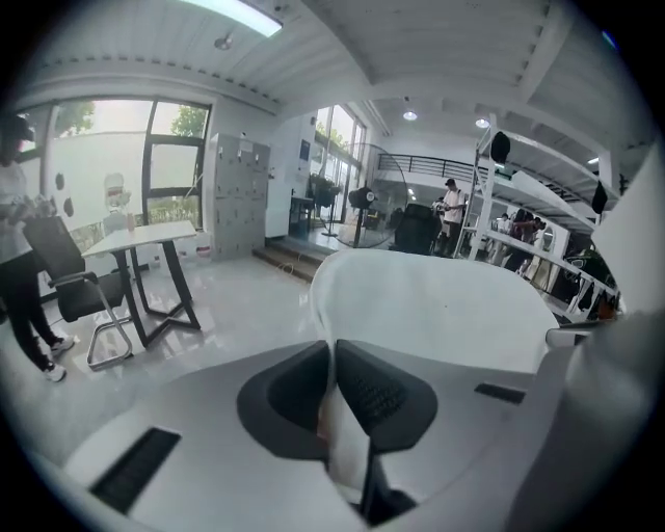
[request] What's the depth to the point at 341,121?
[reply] 480 cm.
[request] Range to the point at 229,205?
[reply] 221 cm.
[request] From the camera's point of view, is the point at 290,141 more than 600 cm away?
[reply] Nope.
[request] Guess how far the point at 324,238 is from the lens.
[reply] 365 cm.
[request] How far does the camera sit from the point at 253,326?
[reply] 128 cm.
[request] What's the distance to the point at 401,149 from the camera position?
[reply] 704 cm.
